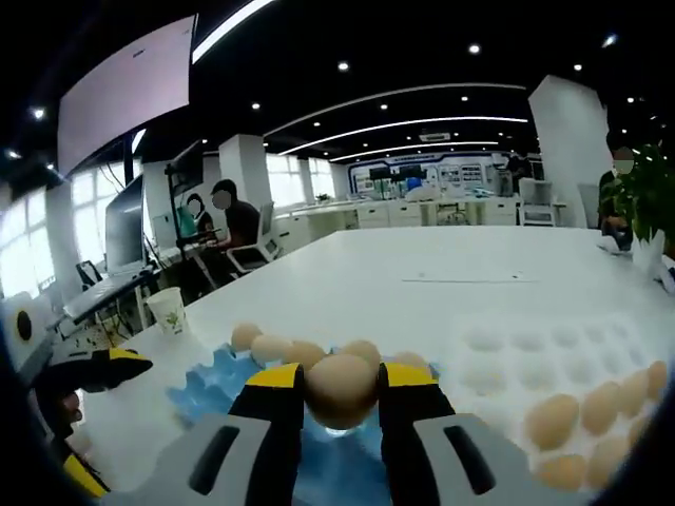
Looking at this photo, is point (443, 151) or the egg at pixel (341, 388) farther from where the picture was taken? point (443, 151)
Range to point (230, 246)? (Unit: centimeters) roughly 183.8 cm
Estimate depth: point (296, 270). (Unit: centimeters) roughly 60.8 cm
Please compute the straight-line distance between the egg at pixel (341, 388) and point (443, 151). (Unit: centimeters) roughly 673.6 cm
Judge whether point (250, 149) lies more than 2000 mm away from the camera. yep
